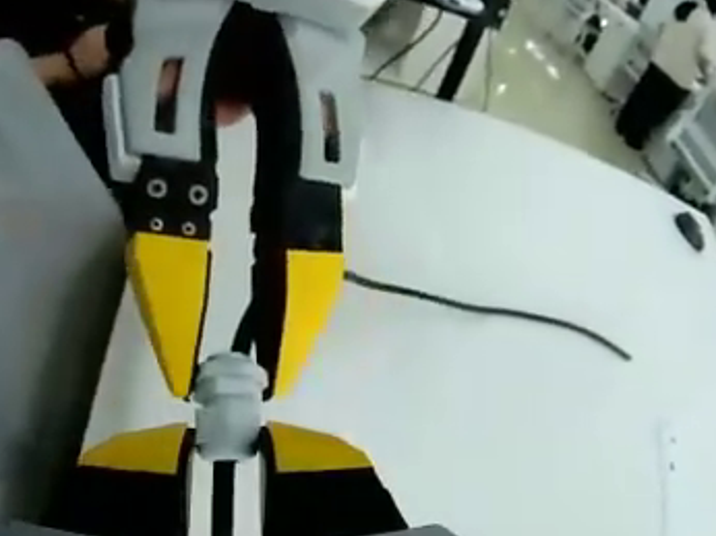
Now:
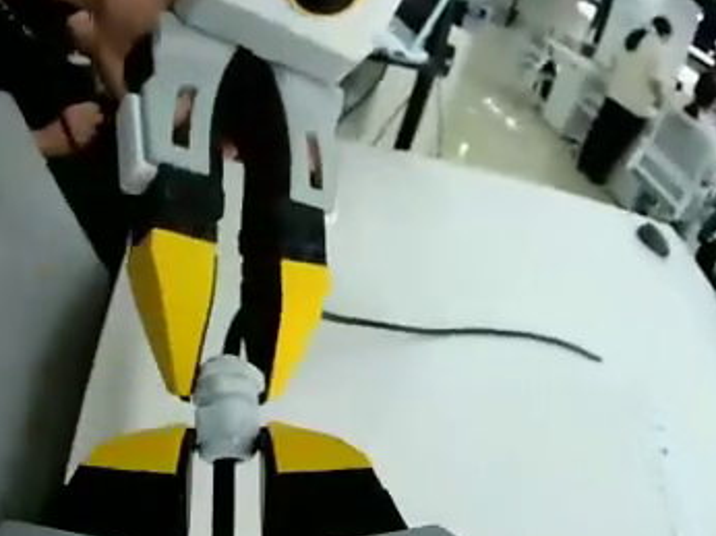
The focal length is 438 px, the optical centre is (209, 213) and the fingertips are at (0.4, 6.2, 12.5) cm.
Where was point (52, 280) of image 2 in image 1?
[71, 233]
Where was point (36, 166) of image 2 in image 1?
[50, 119]
